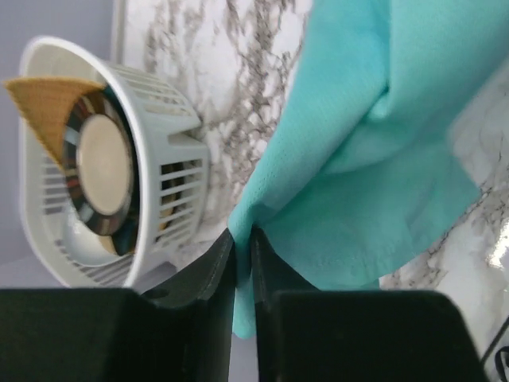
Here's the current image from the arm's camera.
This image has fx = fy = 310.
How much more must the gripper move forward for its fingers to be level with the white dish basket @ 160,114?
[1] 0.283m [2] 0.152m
[1] 0.283m
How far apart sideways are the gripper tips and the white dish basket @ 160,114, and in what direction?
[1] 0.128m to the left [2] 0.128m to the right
[1] 0.128m to the left
